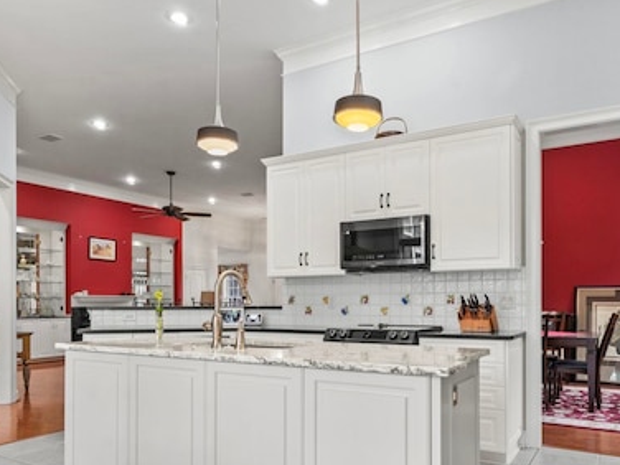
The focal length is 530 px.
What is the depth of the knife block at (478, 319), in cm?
381.4
